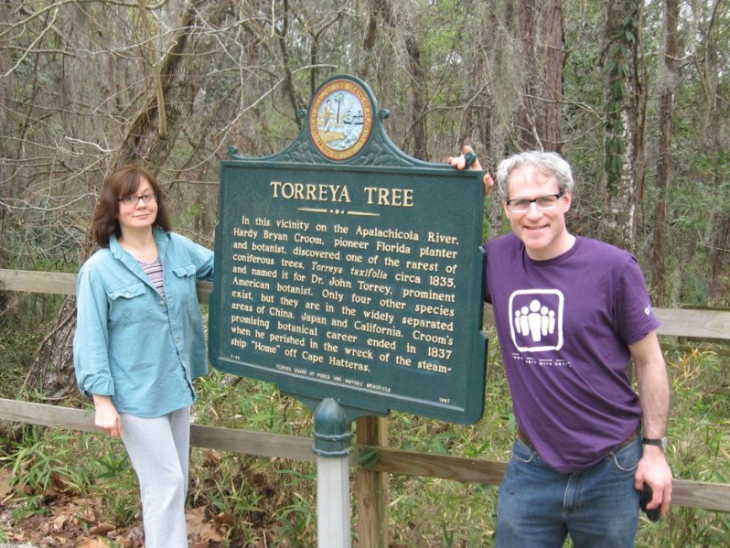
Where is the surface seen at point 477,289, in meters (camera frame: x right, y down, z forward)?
(0.38, 0.05, 2.76)

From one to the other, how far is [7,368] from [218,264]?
4853 millimetres

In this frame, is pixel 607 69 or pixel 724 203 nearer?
pixel 607 69

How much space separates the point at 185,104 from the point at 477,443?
11.3 ft

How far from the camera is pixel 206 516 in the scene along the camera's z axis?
4.20 metres

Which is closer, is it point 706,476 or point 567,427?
point 567,427

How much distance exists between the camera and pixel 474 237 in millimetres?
2757

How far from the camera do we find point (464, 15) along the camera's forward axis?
8.03 metres

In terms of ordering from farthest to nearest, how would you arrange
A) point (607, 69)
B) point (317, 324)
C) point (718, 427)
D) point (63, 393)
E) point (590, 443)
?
point (607, 69) → point (63, 393) → point (718, 427) → point (317, 324) → point (590, 443)

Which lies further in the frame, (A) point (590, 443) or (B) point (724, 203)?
(B) point (724, 203)

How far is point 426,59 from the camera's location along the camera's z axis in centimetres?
870

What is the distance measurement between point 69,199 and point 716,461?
227 inches

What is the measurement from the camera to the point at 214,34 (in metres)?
5.85

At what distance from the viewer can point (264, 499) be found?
412 cm

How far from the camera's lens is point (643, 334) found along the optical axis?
244cm

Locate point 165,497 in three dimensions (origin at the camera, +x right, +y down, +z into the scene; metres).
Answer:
(-0.84, 0.94, 3.35)

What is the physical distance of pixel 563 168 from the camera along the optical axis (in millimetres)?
2526

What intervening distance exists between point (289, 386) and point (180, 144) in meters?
5.59

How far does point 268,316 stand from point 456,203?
998mm

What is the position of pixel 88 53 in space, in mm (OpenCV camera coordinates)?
(-2279, -1816, 6569)

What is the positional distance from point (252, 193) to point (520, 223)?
1277mm

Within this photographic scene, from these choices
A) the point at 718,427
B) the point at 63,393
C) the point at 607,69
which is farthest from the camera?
the point at 607,69

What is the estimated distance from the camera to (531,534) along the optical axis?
2.62 metres
